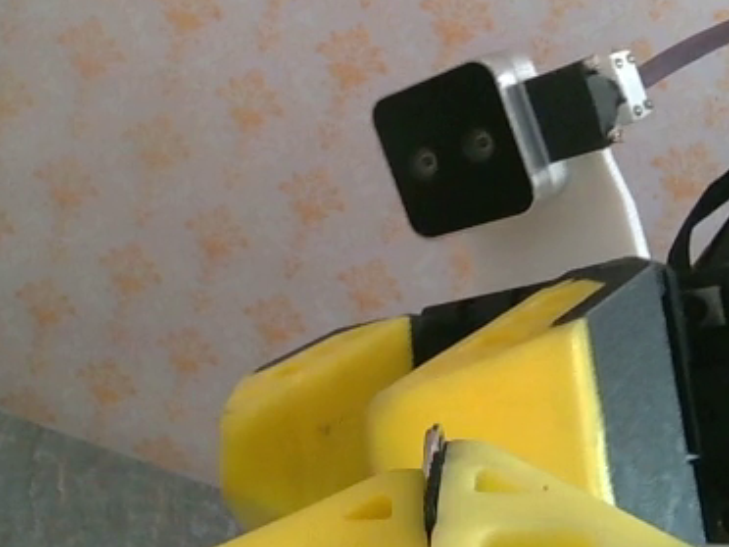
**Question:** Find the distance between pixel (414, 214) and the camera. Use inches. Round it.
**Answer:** roughly 8 inches

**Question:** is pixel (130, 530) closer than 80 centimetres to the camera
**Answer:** yes

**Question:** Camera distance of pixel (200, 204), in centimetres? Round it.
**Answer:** roughly 68 centimetres

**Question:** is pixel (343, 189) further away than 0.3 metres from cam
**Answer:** yes

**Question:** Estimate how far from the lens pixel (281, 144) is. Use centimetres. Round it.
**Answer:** roughly 65 centimetres

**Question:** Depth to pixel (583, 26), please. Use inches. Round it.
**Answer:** roughly 22 inches

